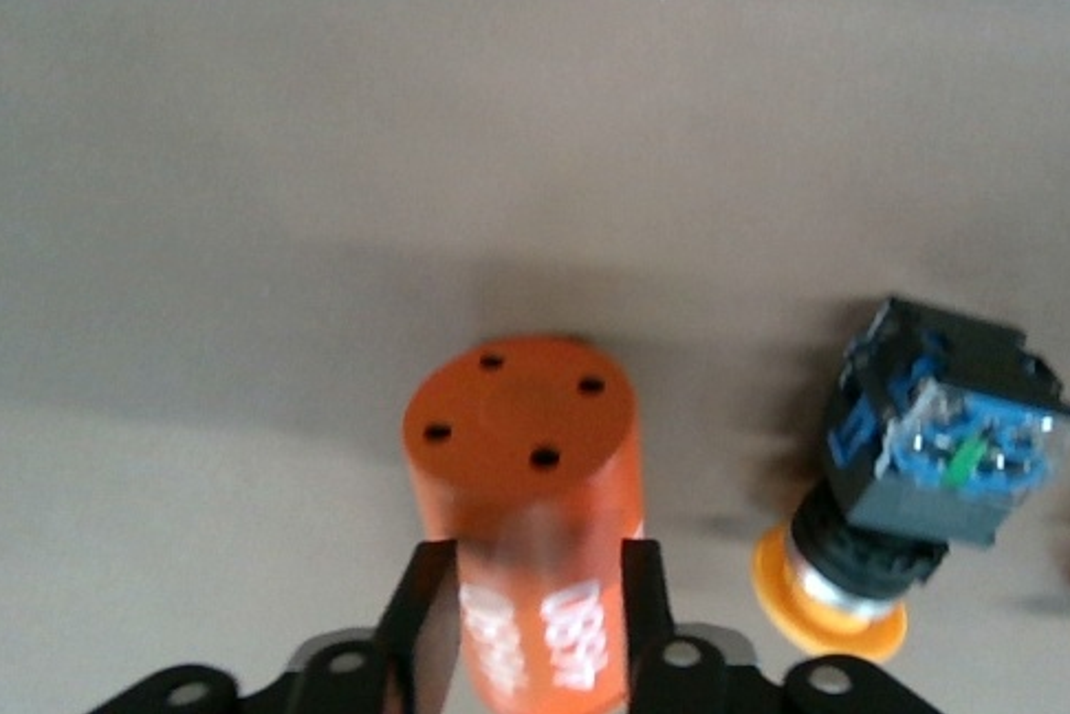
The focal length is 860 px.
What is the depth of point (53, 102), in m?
0.149
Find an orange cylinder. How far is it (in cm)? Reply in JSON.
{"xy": [522, 437], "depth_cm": 15.5}
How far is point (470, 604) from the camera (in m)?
0.163
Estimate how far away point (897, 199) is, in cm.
16.2
